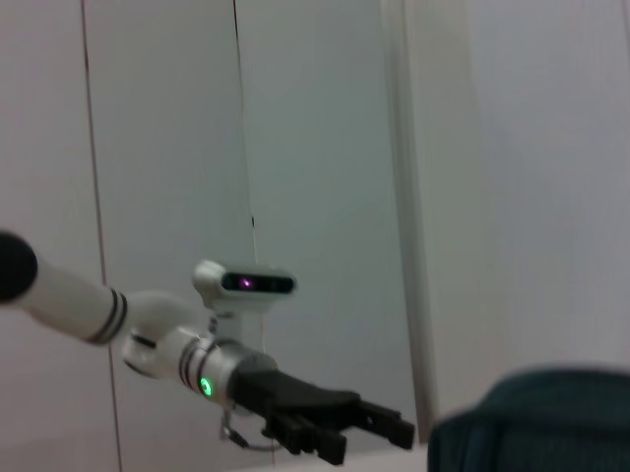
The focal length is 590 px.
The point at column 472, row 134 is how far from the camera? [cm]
~106.7 cm
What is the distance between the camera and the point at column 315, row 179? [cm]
~146.5 cm
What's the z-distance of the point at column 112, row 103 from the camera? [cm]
~149.4 cm
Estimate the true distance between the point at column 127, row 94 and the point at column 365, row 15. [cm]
~62.0 cm
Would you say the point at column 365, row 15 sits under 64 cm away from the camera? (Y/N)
N
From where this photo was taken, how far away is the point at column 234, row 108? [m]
~1.491 m
